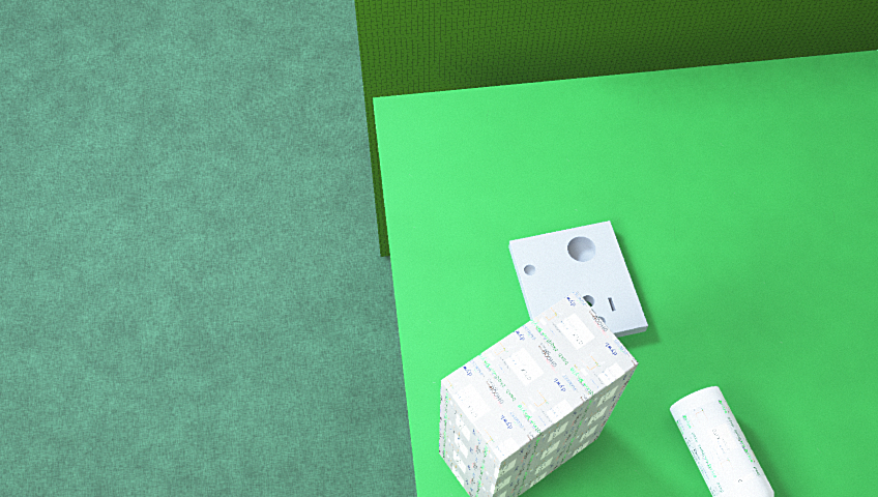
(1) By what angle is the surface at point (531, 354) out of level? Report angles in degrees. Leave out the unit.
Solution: 0
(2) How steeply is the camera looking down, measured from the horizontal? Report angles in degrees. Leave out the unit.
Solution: 62
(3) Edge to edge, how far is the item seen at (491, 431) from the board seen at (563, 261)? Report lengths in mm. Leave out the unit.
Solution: 28
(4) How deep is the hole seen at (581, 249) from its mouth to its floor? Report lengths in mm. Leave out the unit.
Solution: 14
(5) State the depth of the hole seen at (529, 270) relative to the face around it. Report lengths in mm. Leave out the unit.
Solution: 6
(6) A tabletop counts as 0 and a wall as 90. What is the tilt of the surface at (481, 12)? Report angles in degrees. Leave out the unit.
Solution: 90
